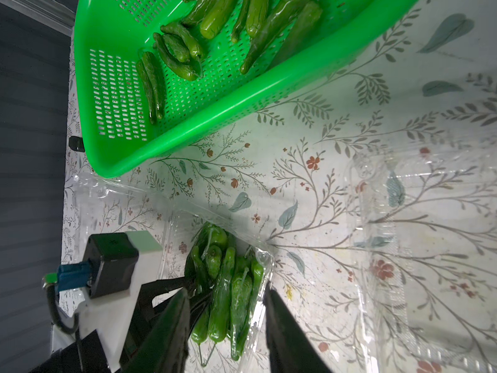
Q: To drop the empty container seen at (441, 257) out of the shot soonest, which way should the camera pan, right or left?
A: Left
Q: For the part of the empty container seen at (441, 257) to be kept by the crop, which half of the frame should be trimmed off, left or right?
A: Left
